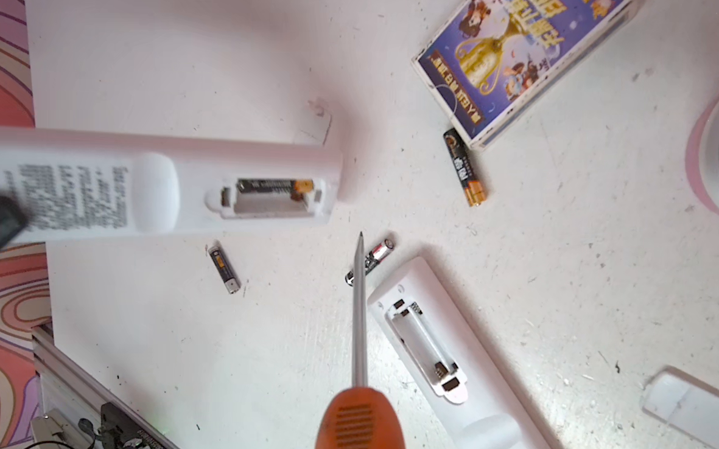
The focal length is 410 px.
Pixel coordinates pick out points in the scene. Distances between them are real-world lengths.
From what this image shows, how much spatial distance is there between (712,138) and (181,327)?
1.412 ft

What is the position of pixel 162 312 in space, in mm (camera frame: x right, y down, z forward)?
(-210, 89, 431)

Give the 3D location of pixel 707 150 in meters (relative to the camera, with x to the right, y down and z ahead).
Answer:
(0.123, -0.024, 0.147)

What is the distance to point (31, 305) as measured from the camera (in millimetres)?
623

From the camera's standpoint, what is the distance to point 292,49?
0.308 meters

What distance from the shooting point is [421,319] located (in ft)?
0.807

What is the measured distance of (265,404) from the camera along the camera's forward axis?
0.361m

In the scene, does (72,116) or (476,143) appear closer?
(476,143)

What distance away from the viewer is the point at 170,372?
0.437 m

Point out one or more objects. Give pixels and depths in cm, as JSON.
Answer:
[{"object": "screwdriver", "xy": [359, 440], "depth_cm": 8.9}, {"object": "loaded battery", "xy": [273, 189], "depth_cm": 24.0}, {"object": "held remote", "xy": [145, 187], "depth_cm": 20.2}]

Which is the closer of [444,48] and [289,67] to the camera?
[444,48]

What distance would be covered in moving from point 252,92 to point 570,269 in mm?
255

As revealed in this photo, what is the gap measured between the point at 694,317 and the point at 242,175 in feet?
0.772

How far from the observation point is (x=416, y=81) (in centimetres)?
25.9

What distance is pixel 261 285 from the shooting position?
0.348 metres

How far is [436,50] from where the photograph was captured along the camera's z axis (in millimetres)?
232

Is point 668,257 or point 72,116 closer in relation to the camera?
point 668,257

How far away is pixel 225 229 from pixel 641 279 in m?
0.219
